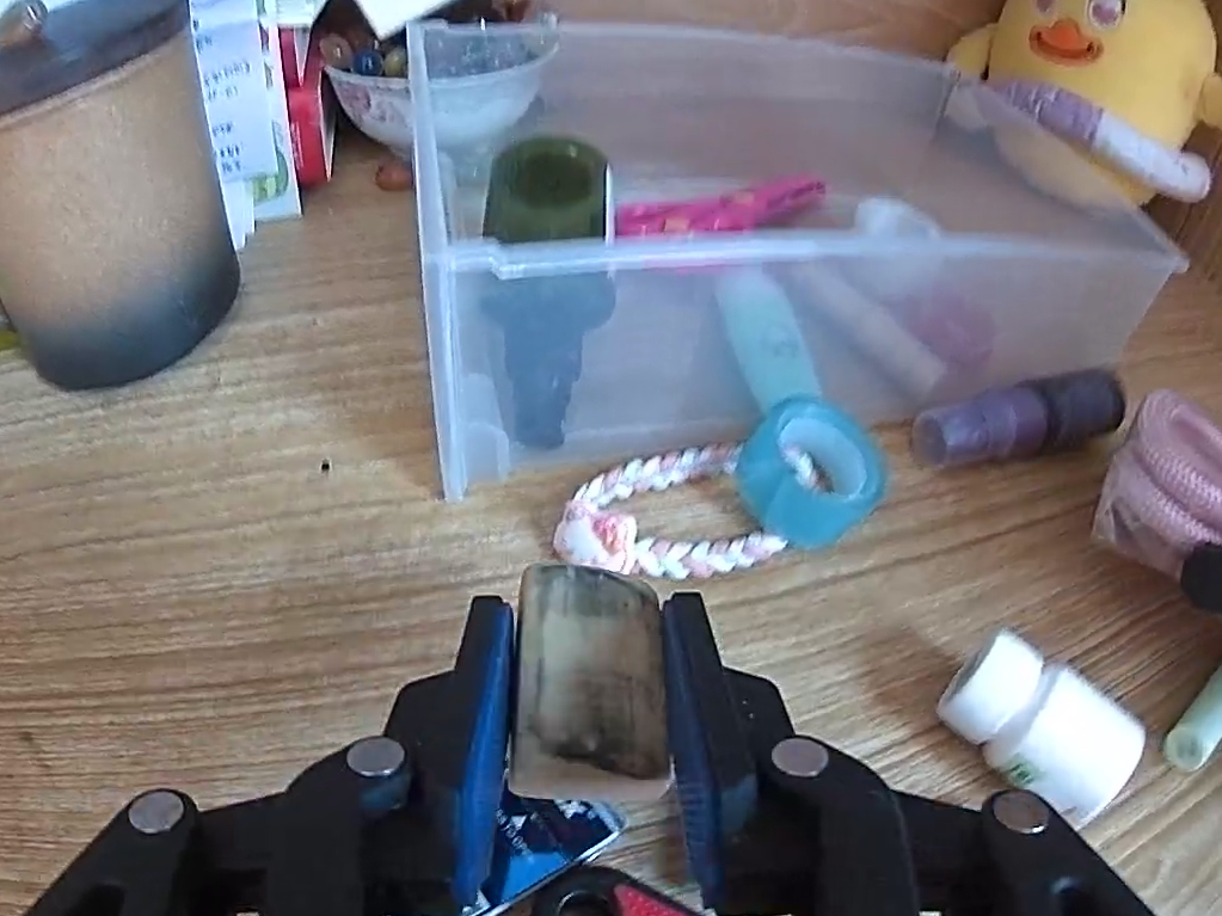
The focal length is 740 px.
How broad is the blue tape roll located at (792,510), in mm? It measures about 37 millimetres.
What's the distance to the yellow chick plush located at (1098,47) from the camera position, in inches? The camera is 11 inches from the yellow chick plush located at (1098,47).
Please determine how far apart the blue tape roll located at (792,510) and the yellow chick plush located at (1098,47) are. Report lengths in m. It's about 0.34 metres.
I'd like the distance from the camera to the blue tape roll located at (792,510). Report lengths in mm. That's 184 millimetres.
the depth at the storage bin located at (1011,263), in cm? 18 centimetres or so.
